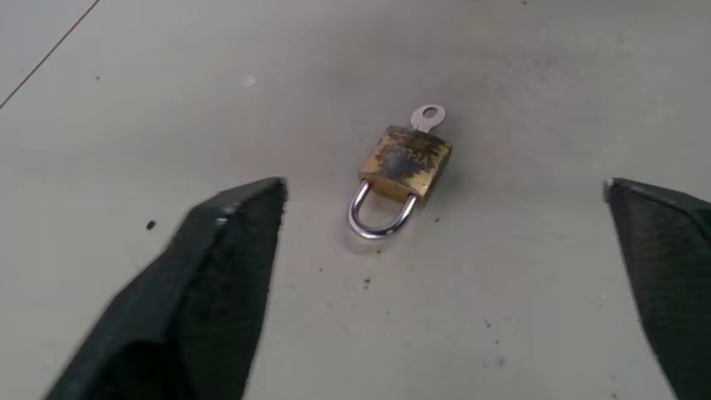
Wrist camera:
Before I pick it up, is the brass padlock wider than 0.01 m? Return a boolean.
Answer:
true
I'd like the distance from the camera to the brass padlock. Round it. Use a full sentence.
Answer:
The picture puts the brass padlock at a depth of 0.16 m.
